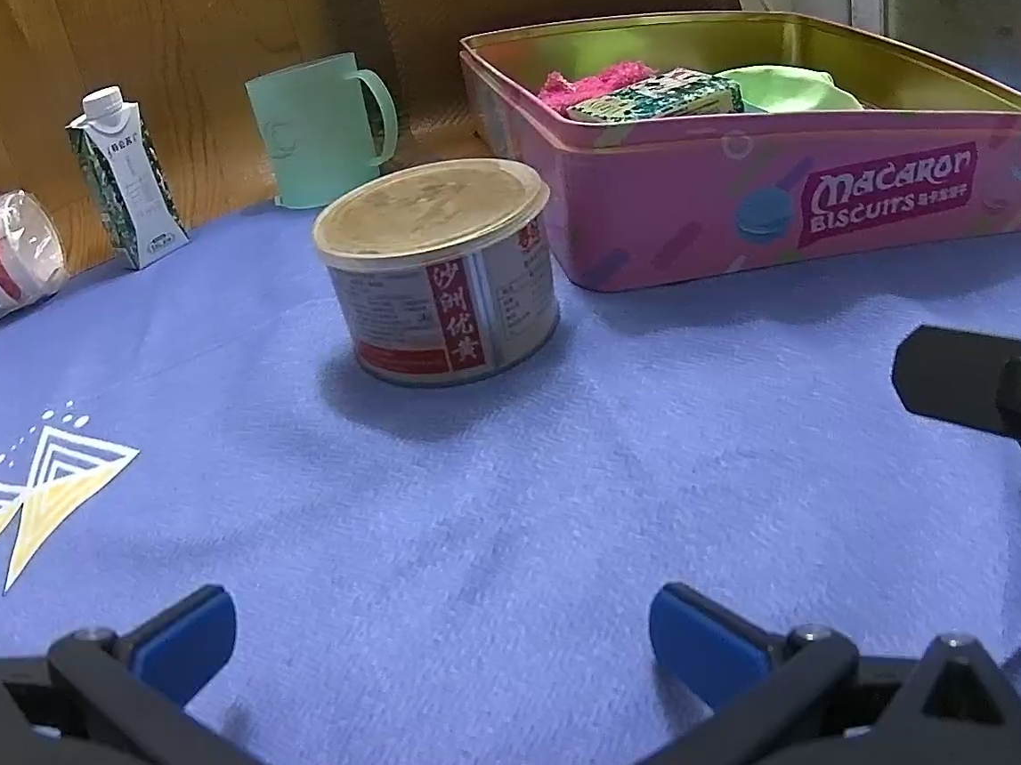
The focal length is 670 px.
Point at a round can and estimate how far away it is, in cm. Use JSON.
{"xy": [441, 271], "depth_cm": 20.5}
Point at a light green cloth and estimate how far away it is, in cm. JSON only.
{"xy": [792, 89], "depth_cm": 30.5}
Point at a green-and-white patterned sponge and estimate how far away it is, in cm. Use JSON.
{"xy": [659, 95], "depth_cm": 28.1}
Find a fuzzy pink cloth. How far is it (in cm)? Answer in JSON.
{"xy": [592, 84], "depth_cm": 32.7}
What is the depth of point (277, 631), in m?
0.17
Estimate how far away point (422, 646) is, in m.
0.16
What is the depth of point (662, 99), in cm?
27.6
